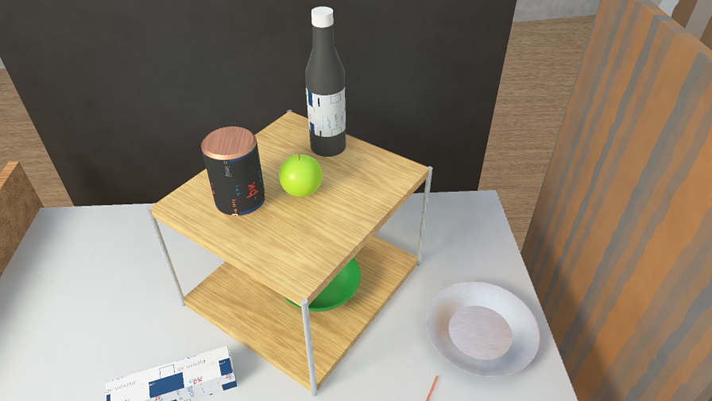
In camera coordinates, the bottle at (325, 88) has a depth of 0.77 meters.
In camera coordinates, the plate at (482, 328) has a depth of 0.88 meters.
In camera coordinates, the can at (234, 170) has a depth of 0.69 meters.
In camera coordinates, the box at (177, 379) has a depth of 0.77 meters.
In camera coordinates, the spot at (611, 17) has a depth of 0.85 meters.
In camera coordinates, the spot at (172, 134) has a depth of 1.17 meters.
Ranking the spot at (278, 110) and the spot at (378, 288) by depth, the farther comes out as the spot at (278, 110).
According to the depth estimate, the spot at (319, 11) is 0.72 meters from the camera.
